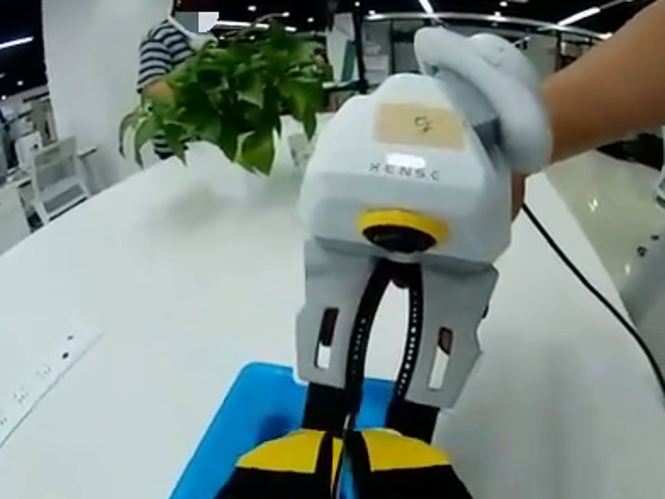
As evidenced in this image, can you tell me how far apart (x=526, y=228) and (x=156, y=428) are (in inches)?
20.55

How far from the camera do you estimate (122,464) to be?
200 mm

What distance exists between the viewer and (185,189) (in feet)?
2.575

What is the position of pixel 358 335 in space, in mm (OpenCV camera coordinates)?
(12, 38, 154)

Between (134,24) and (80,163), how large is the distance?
140.7cm

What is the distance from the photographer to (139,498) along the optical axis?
0.177m

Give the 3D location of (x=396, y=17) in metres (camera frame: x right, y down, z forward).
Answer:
(1.024, -3.858, 4.988)

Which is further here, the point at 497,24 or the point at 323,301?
the point at 497,24

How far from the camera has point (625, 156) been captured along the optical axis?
140.38 inches

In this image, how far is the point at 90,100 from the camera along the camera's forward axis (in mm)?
2375

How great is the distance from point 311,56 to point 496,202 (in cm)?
59.2

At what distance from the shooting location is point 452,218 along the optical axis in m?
0.094

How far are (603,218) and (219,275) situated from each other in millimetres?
2963

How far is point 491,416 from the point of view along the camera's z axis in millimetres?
223

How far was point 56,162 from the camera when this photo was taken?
1986mm

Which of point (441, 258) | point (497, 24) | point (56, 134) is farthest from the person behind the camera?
point (497, 24)

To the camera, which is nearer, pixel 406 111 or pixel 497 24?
pixel 406 111

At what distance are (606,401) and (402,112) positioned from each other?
0.279 meters

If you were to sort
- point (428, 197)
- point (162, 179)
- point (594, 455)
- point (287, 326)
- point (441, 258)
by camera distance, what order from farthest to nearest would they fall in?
point (162, 179) > point (287, 326) > point (594, 455) > point (441, 258) > point (428, 197)

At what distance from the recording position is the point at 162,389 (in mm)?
270

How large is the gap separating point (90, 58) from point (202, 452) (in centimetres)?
336.3

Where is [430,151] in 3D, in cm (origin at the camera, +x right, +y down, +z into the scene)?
(2.6, -2.6, 9.0)

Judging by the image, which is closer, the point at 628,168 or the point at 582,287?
the point at 582,287
